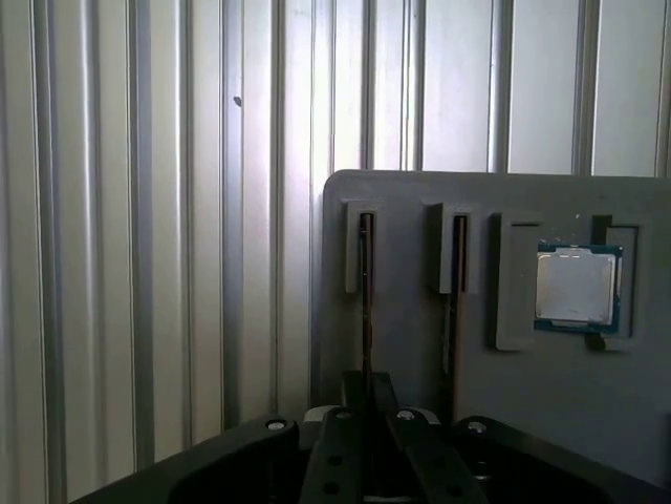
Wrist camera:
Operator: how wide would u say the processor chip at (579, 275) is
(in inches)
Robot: 1.3 in.
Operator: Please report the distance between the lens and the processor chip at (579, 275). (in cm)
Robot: 17.2 cm.
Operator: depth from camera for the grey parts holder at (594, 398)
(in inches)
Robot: 7.3 in.
